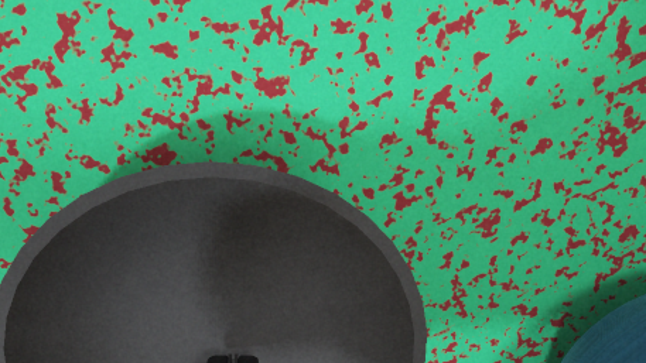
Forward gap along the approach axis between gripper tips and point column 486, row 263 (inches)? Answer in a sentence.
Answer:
The axial distance from the jaws to point column 486, row 263 is 0.7 inches.
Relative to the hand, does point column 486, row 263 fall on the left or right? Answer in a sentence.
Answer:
With the gripper as reference, point column 486, row 263 sits to the right.
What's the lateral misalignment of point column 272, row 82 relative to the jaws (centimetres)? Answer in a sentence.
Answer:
To line the gripper up with point column 272, row 82, it needs to move 1.0 centimetres to the right.
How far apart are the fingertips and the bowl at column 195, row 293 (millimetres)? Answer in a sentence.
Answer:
From the fingertips, the distance to the bowl at column 195, row 293 comes to 20 millimetres.
